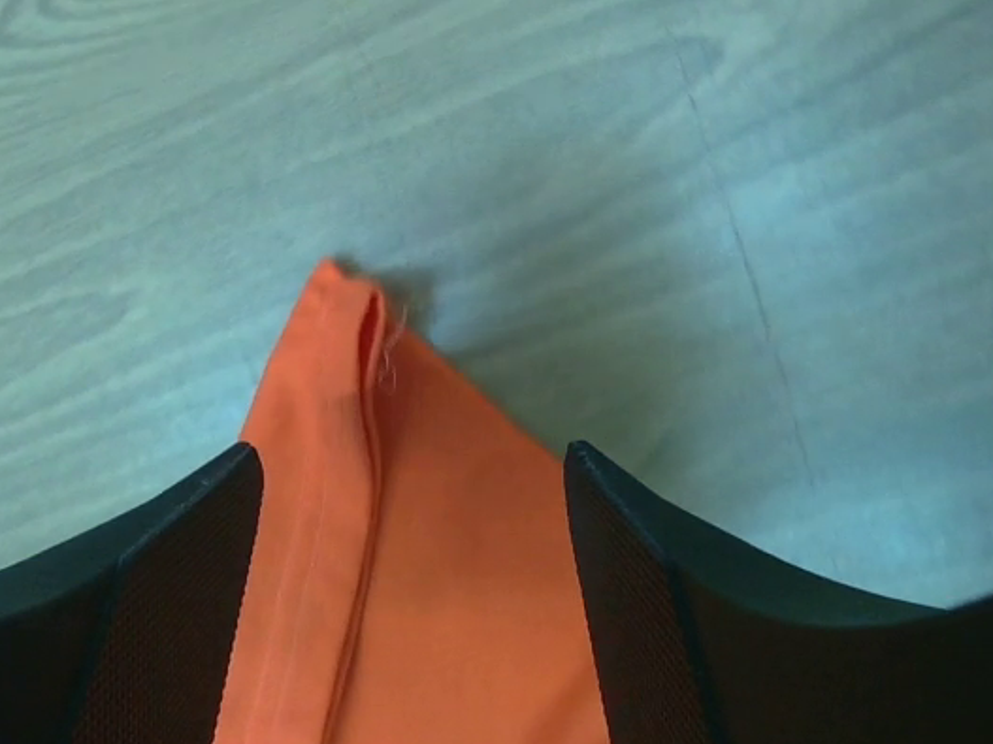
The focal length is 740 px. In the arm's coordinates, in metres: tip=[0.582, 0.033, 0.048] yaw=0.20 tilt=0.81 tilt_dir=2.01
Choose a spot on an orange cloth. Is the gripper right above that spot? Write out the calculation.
Orange cloth: at (415, 673)
Where the gripper would land: (440, 434)
Gap right in the image ≈ -0.008 m
Gap up in the image ≈ -0.062 m
Image right, in the arm's axes = (cos(yaw), sin(yaw)) = (cos(0.20), sin(0.20)) = (0.980, 0.199)
Image up, in the arm's axes = (-sin(yaw), cos(yaw)) = (-0.199, 0.980)
Move = gap right × image right + gap up × image up = -0.008 × (0.980, 0.199) + (-0.062) × (-0.199, 0.980) = (0.004, -0.062) m
Target = tip + move = (0.582, 0.033) + (0.004, -0.062) = (0.586, -0.029) m
Distance to move = √(0.004² + (-0.062)²) = 0.062 m
Lined up (within 0.02 m)? 0.062 ≥ 0.02, so no
